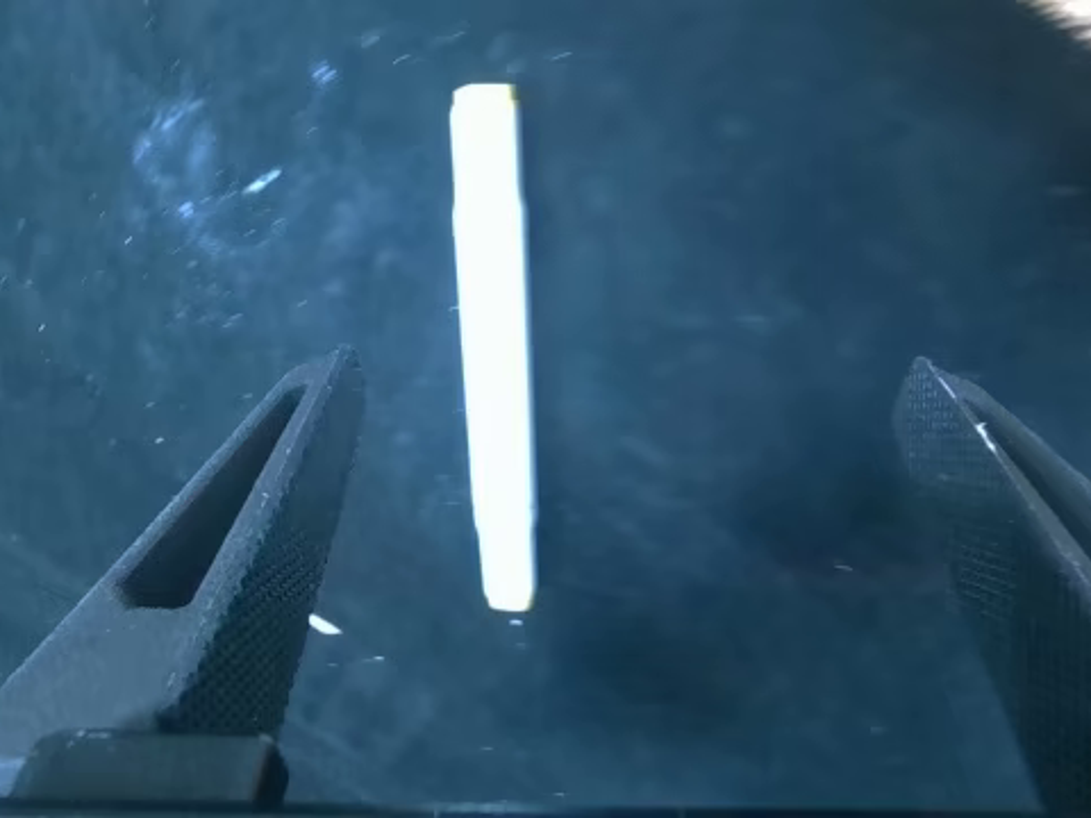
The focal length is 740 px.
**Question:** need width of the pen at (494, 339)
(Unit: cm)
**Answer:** 2.0

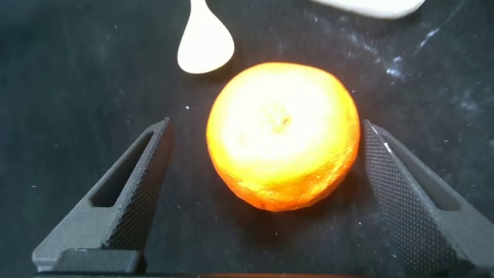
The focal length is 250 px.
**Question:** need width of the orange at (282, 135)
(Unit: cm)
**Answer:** 6.9

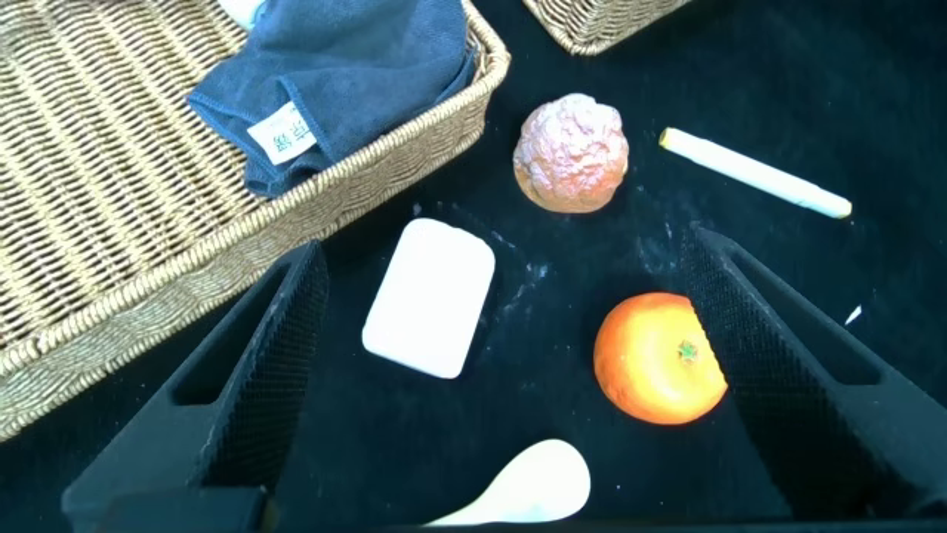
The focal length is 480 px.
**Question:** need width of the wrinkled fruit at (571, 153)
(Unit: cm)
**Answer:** 7.1

